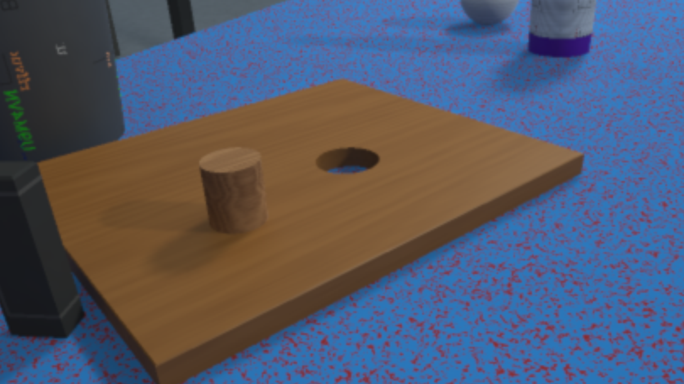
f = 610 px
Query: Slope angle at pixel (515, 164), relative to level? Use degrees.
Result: 0
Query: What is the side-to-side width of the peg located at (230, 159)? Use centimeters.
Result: 2.4
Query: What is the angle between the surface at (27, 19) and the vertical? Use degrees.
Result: 3
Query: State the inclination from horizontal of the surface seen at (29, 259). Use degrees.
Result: 90
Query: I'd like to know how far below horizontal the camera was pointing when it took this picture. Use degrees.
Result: 27
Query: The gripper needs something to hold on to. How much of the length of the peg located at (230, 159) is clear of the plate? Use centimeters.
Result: 2.7
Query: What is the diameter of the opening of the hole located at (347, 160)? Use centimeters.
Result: 3.2
